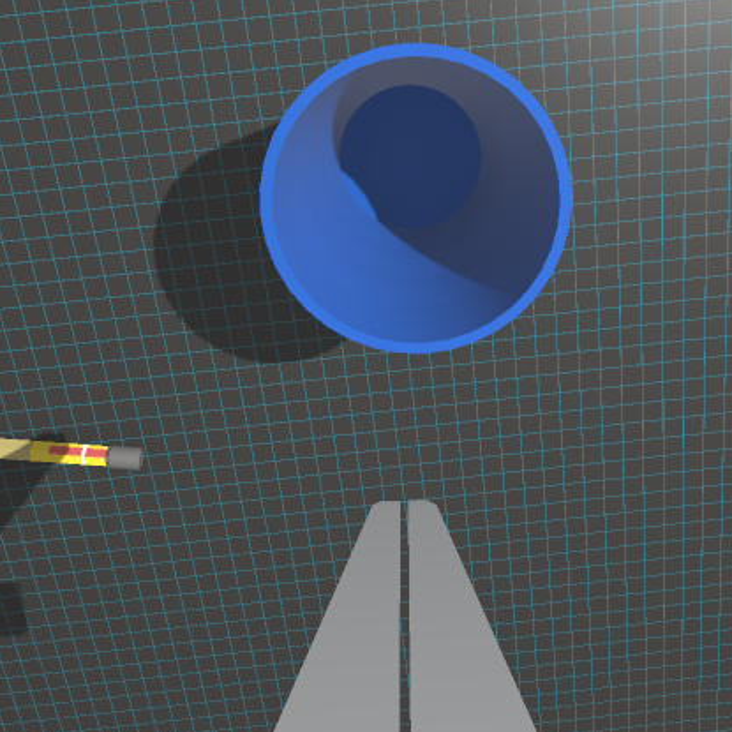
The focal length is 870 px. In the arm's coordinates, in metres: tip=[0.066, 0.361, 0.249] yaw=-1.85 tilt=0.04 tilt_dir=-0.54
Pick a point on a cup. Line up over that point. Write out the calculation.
Cup: at (415, 198)
Where the gripper would land: (397, 197)
Offset right in the picture ≈ 0.006 m
Offset up in the picture ≈ 0.000 m
Picture right, in the arm's axes = (cos(yaw), sin(yaw)) = (cos(-1.85), sin(-1.85)) = (-0.276, -0.961)
Picture up, in the arm's axes = (-sin(yaw), cos(yaw)) = (0.961, -0.276)
Move = offset right × picture right + offset up × picture up = 0.006 × (-0.276, -0.961) + 0.000 × (0.961, -0.276) = (-0.002, -0.006) m
Goal = tip + move = (0.066, 0.361) + (-0.002, -0.006) = (0.064, 0.355) m
Distance to move = √((-0.002)² + (-0.006)²) = 0.006 m
Lined up before moving (within 0.02 m)? 0.006 < 0.02, so yes
